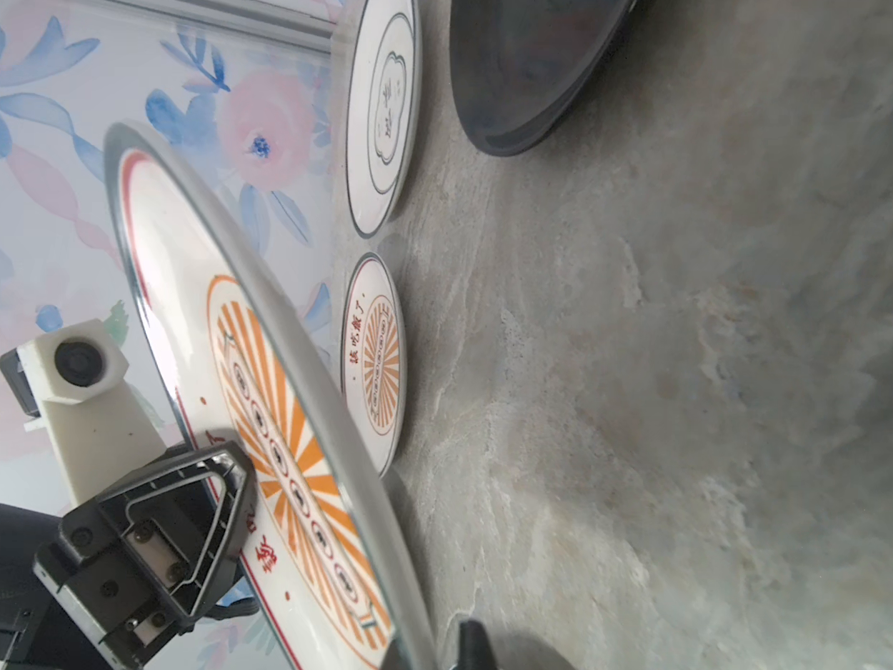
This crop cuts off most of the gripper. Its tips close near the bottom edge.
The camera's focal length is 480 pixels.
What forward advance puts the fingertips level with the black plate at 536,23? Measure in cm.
About 19.4 cm

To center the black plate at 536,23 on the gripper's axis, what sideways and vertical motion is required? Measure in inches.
1.8 in to the right, 5.1 in up

